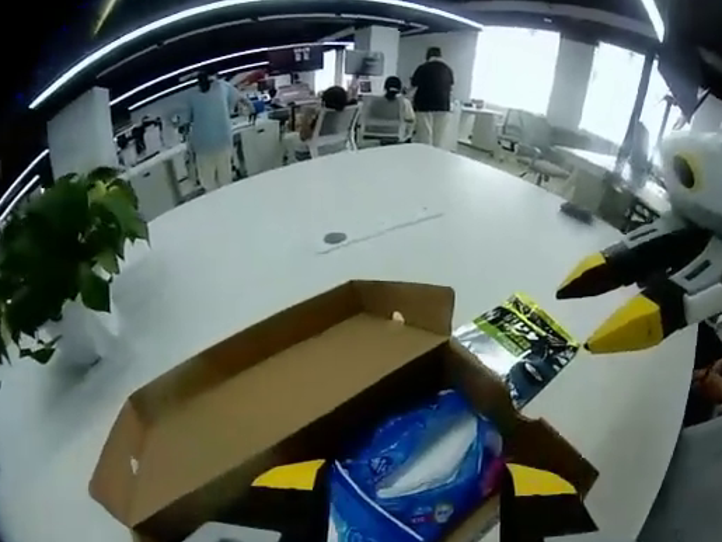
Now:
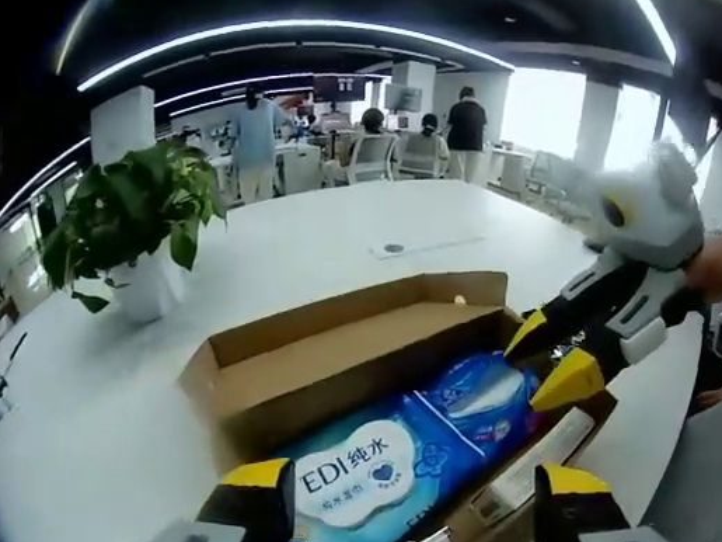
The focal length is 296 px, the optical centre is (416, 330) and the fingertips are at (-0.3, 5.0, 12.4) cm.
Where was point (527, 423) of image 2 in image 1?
[482, 486]
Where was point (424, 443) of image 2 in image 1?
[348, 528]
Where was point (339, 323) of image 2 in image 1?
[269, 353]
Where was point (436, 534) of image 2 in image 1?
out of view
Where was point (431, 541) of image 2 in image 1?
out of view
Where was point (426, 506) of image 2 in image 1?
out of view
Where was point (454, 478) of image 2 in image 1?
out of view
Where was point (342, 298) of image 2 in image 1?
[267, 323]
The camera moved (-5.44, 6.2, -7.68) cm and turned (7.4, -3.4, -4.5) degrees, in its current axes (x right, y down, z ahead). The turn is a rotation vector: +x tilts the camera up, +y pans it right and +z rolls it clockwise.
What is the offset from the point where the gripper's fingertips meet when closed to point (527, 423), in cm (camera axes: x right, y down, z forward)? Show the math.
Same point in image 1: (482, 486)
Lens distortion: too large to triangulate
Depth ≈ 25.5 cm
Right of the camera ≈ 10.5 cm
Down from the camera ≈ 8.7 cm
From the fingertips = (right, down, depth) - fingertips = (10.5, 8.7, 25.5) - (-0.3, 5.0, 12.4) = (10.8, 3.7, 13.1) cm
Would closing now pinch that exact spot? no
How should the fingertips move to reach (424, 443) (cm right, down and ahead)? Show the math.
Same point in image 1: (348, 528)
Lens distortion: too large to triangulate
Depth ≈ 22.4 cm
Right of the camera ≈ 0.6 cm
Down from the camera ≈ 9.0 cm
From the fingertips = (right, down, depth) - fingertips = (0.6, 9.0, 22.4) - (-0.3, 5.0, 12.4) = (0.9, 4.0, 10.0) cm
Would closing now pinch that exact spot? no
